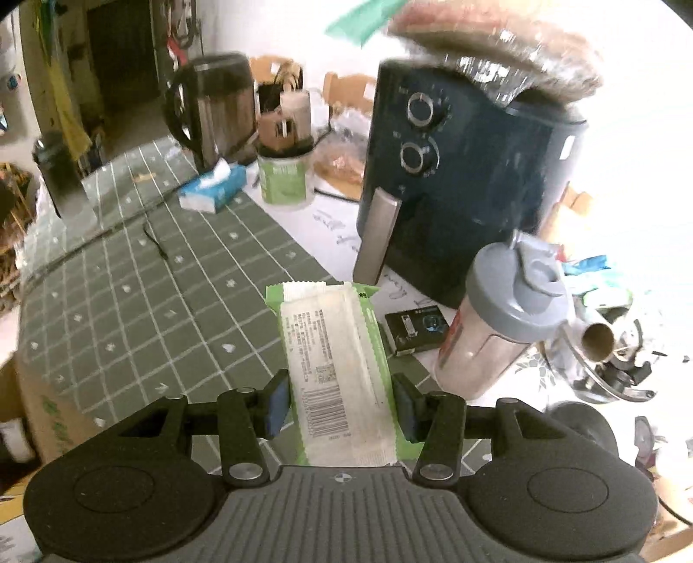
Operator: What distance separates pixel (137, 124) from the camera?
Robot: 268.5 centimetres
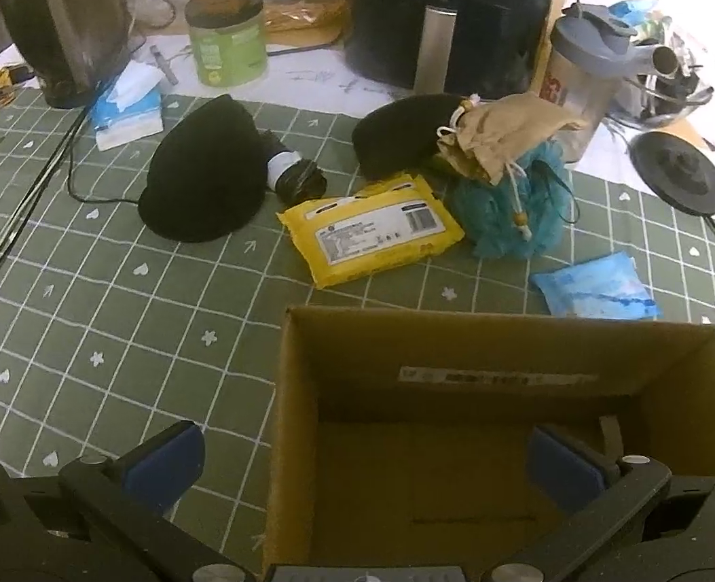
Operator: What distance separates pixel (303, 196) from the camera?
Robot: 46.6 centimetres
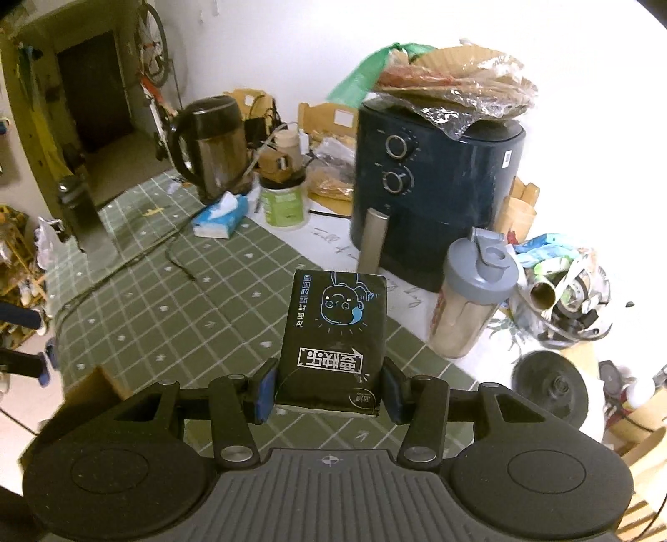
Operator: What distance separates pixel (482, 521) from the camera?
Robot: 4.0 centimetres
